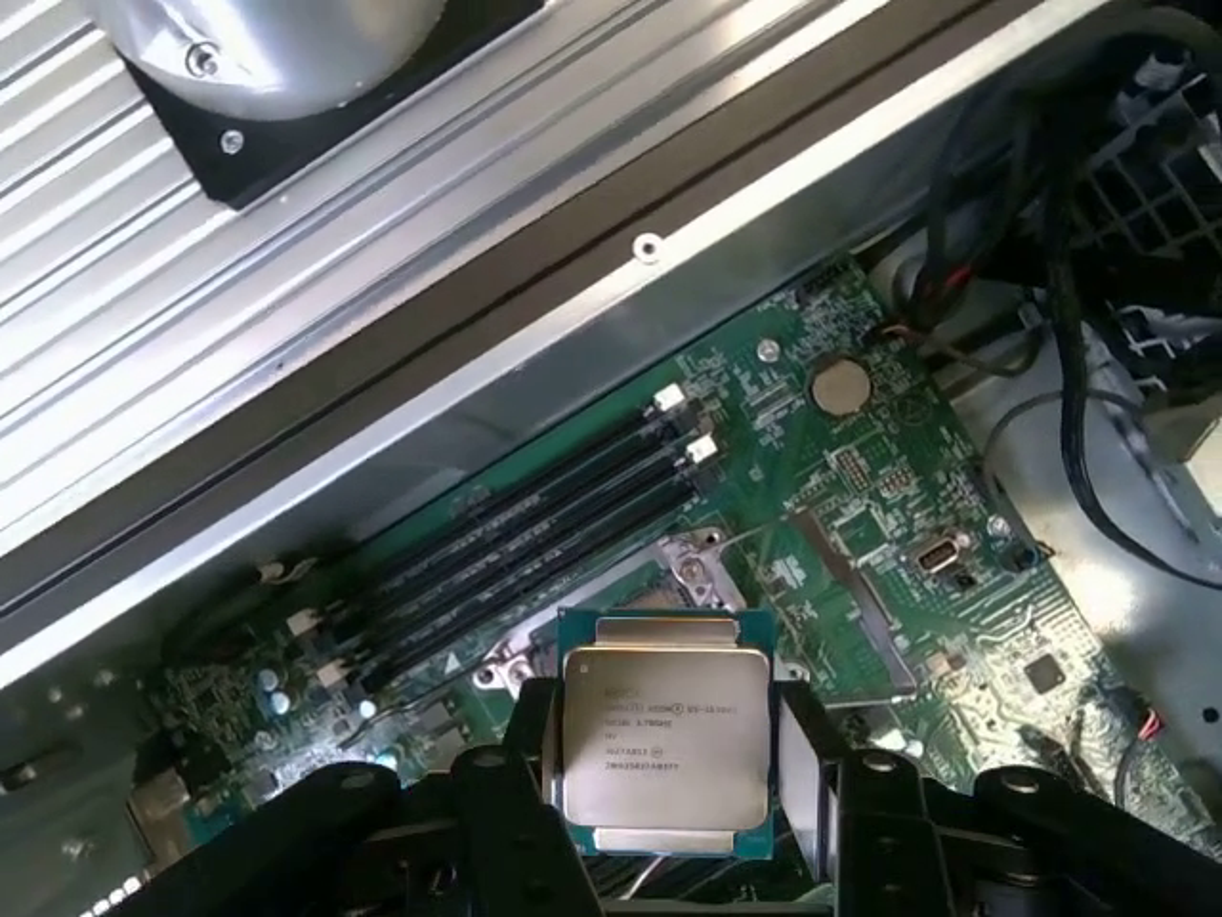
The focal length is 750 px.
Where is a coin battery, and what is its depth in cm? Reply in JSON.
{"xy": [835, 390], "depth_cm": 26.4}
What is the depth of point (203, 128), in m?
0.299
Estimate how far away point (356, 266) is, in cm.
30.4
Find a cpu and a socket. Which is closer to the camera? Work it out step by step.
Cpu: pixel (663, 742), depth ≈ 14.1 cm
Socket: pixel (699, 570), depth ≈ 26.1 cm
Compare the depths: 14.1 < 26.1
Closer to the camera: cpu
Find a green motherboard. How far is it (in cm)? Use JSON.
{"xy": [871, 507], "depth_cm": 26.7}
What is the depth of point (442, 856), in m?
0.097
